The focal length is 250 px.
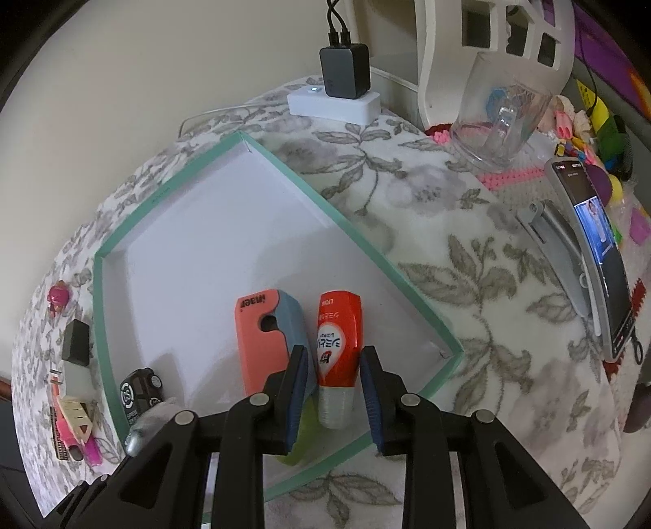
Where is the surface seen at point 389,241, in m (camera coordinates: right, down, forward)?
(0.043, -0.033, 0.177)

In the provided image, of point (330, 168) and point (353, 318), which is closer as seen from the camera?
point (353, 318)

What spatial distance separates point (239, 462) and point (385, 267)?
121 millimetres

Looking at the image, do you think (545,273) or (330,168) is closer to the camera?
(545,273)

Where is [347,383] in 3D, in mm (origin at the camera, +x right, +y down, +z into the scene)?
(9, 48, 119)

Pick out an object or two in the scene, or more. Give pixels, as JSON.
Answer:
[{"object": "clear cap", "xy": [335, 408]}]

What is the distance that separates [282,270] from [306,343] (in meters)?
0.061

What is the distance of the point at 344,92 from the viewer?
0.220m

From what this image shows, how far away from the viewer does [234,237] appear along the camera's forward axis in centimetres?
19.9

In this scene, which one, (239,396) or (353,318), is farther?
(239,396)

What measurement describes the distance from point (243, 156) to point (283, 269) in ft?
0.552

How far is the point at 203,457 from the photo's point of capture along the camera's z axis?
2.38 inches

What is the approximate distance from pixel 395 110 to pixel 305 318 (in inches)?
15.95

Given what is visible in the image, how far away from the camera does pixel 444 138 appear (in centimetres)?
22.9

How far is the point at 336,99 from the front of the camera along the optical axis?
0.232 metres

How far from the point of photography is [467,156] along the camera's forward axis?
0.206 m

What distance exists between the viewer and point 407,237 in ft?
0.577

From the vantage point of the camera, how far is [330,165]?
0.221 metres
